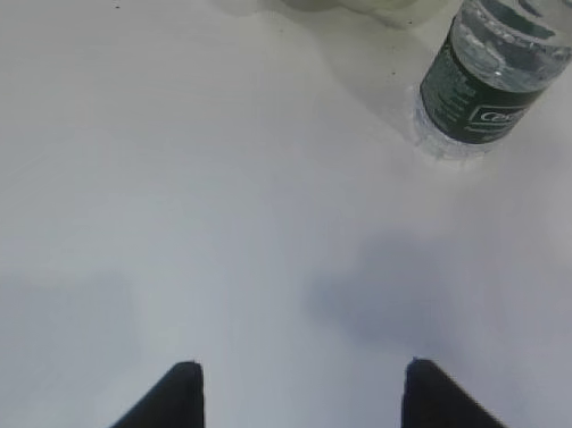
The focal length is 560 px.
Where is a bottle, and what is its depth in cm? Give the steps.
Location: (506, 48)
Opposite edges: (453, 21), (539, 94)
Apparent span = √((539 − 453)² + (94 − 21)²) = 113 px
Actual span ≈ 5.5 cm
Depth = focal length × actual span / apparent span = 560 × 5.5 / 113 = 27.3 cm
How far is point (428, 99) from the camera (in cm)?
32.0
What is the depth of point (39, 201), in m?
0.324
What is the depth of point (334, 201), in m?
0.335
